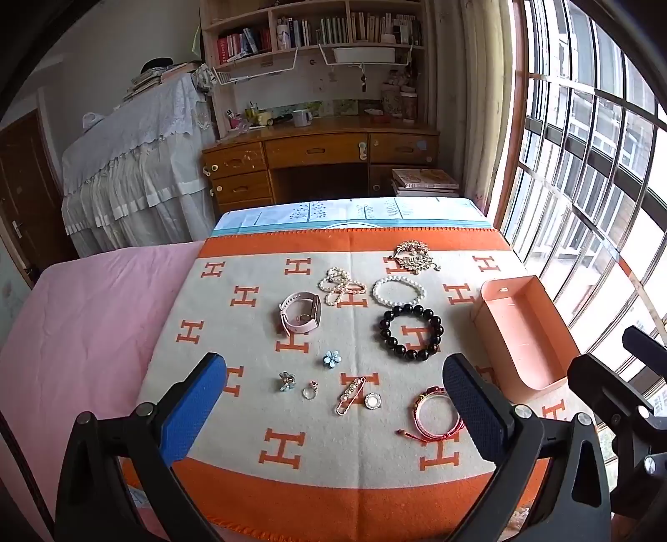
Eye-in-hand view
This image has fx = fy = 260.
**What's the depth of point (192, 181) in this frame? Tell me briefly.**
Around 1.171m.

**Which of point (383, 191) and point (295, 194) is the camera farther from? Tell me briefly.**
Point (295, 194) is more distant.

**From where this photo was taken, how far away is point (279, 189)? Tell me briefly.**
Looks like 1.298m.

**Guess how far point (317, 159) is from the lens. Tell me briefly.**
1.126m.

**camera distance: point (401, 127) less than point (361, 392)?**
No

**I'm wondering how far point (192, 181) is from point (295, 194). Tell me briefly.**
Roughly 0.606m.

